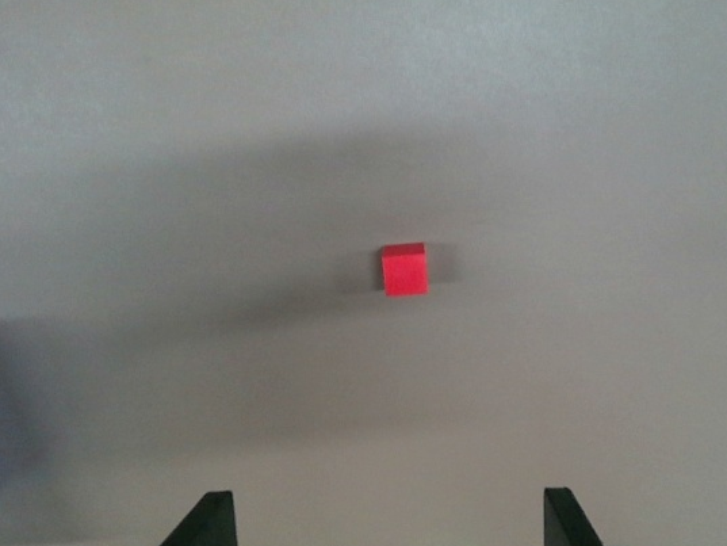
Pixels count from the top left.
From the fingertips, the distance to the red cube seen at column 406, row 270 comes to 27.8 cm.
